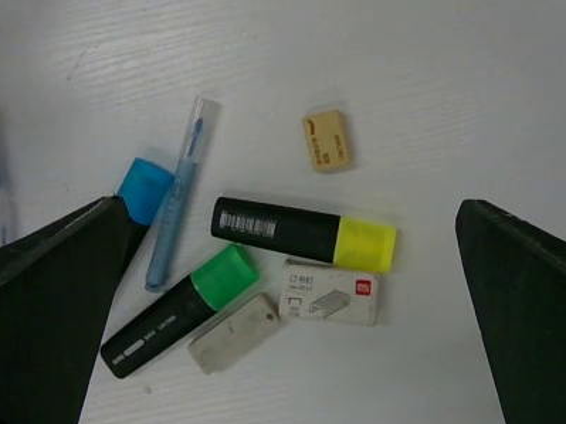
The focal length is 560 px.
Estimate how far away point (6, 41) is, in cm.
34.9
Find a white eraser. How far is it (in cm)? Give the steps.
Pixel: (317, 291)
Edges: (282, 288), (376, 298)
Size in the image = √((376 - 282)² + (298 - 288)²) = 95 px
Real size ≈ 5.2 cm
Depth = focal length · real size / size in the image = 560 · 5.2 / 95 = 30.7 cm
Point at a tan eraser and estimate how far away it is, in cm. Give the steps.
Pixel: (326, 138)
Edges: (322, 114), (333, 171)
Size in the image = √((333 - 322)² + (171 - 114)²) = 58 px
Real size ≈ 3.3 cm
Depth = focal length · real size / size in the image = 560 · 3.3 / 58 = 31.9 cm
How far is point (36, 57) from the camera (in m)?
0.347
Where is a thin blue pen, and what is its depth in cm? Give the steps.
Pixel: (203, 114)
Edges: (150, 291), (208, 99)
Size in the image = √((208 - 150)² + (291 - 99)²) = 201 px
Real size ≈ 11.8 cm
Depth = focal length · real size / size in the image = 560 · 11.8 / 201 = 32.9 cm
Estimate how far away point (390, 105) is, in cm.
32.6
